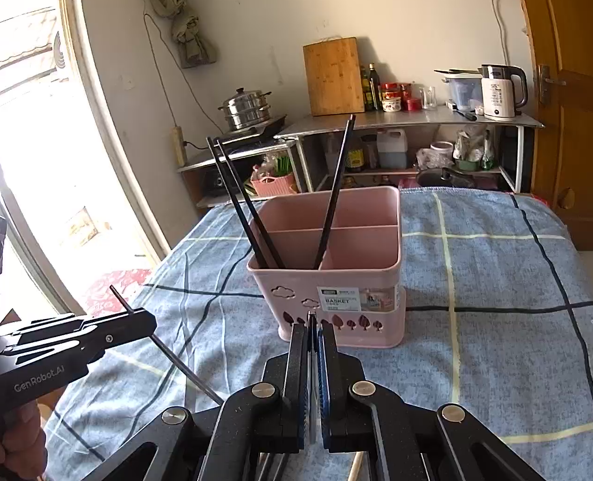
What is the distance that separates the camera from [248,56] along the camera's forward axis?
149.2 cm

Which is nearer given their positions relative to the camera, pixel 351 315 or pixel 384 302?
pixel 384 302

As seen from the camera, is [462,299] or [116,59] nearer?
[462,299]

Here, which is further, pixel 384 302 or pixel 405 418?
pixel 384 302

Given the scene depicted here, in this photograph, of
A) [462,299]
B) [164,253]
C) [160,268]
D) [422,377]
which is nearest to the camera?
[422,377]

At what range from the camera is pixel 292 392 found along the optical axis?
0.247 ft

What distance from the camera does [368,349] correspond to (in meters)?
0.283

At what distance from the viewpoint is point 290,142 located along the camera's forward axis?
1254 millimetres

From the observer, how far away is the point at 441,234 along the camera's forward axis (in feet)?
1.356

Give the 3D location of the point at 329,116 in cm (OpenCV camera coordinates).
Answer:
(17.5, -68.1, 146.4)

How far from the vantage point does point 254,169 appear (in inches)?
59.62

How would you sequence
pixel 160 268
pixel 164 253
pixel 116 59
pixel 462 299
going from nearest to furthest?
pixel 462 299 → pixel 160 268 → pixel 116 59 → pixel 164 253

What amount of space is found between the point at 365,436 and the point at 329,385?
2.0 centimetres

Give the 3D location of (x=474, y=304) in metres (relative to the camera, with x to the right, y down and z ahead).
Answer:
(0.210, 0.072, 0.285)

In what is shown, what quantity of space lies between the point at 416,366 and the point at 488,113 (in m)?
1.145

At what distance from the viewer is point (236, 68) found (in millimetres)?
1555

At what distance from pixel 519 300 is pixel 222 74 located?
1.919 meters

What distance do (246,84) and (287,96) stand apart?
284mm

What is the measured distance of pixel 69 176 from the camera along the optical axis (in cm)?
248.6

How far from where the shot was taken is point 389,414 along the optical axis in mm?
60

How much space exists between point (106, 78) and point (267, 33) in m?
0.937

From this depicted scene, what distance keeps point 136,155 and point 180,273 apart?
1.117 metres

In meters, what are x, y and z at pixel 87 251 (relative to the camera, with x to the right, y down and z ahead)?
(-2.679, 0.088, 2.969)
